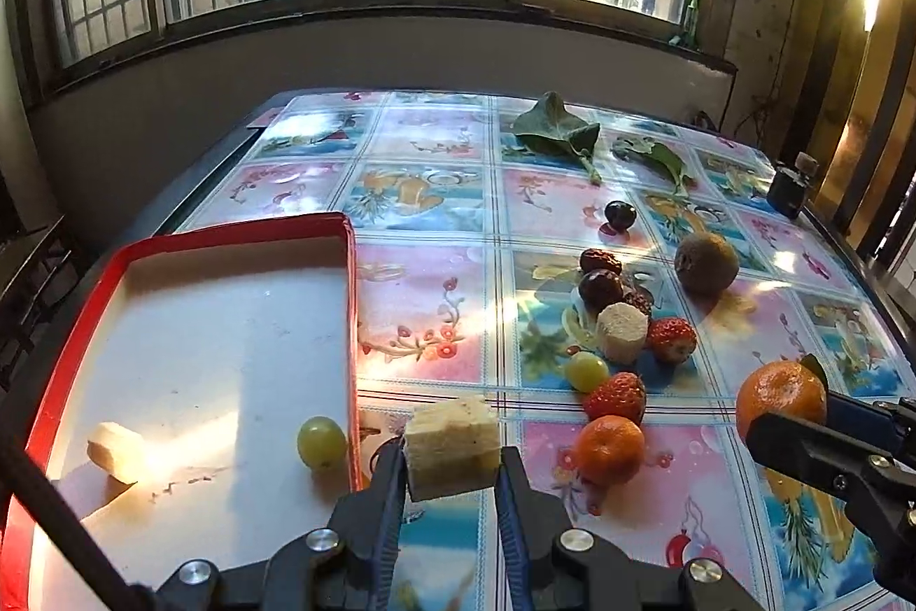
The red-rimmed white tray located at column 189, row 357 has a depth from the camera of 23.0 cm.
The span of the pale yellow fruit chunk located at column 451, row 448 from edge to edge is 2.6 cm.
As the crow flies, the small dark jar located at column 787, row 190 to the green grape located at column 588, row 368 is 46.3 cm.
In this photo, of the flowered tablecloth located at column 427, row 322 and the cherry located at column 621, row 214, the more distant one is the cherry.
The pale yellow fruit chunk located at column 451, row 448 has a depth from the camera of 11.3 cm.
